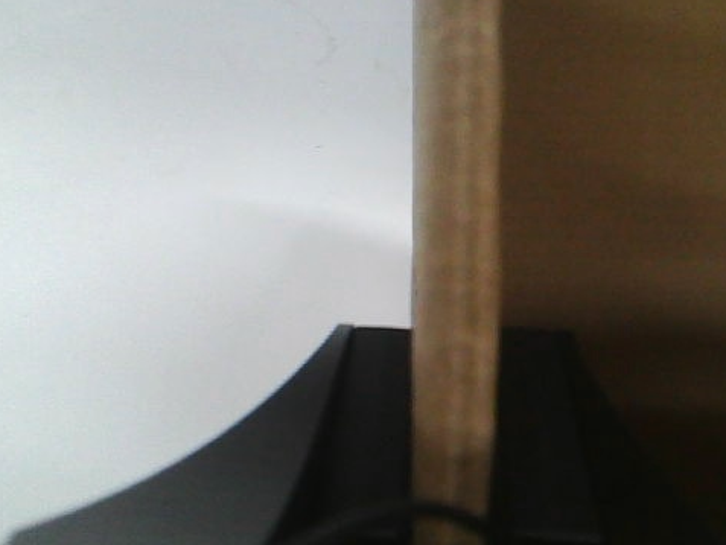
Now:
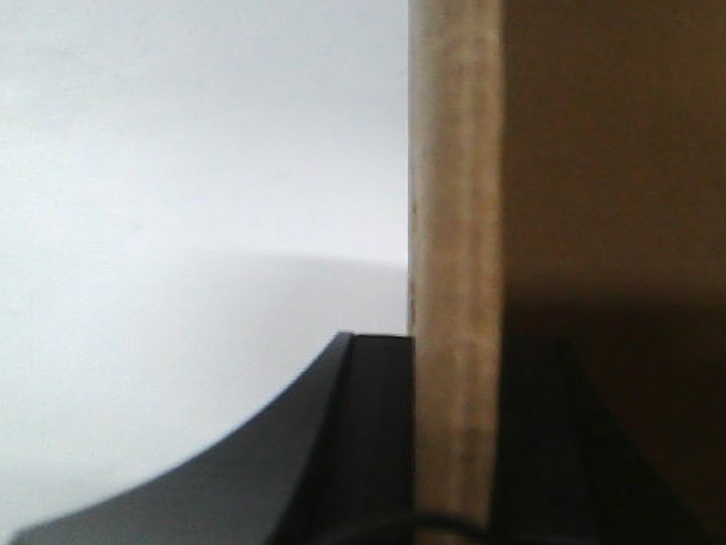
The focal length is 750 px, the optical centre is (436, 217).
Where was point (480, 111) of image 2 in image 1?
moved
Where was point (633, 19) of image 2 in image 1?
out of view
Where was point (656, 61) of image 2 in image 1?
[612, 16]
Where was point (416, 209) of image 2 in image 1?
moved
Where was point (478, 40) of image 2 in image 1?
moved
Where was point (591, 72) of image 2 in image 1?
[543, 22]
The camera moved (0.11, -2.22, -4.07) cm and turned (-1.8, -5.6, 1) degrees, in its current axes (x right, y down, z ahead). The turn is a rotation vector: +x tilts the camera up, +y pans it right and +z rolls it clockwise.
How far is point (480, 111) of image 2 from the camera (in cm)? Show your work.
In image 1: it moved, so can't triangulate
Depth by eye ≈ 7.8 cm
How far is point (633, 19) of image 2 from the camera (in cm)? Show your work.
In image 1: out of view, so can't triangulate
Depth by eye ≈ 32.6 cm
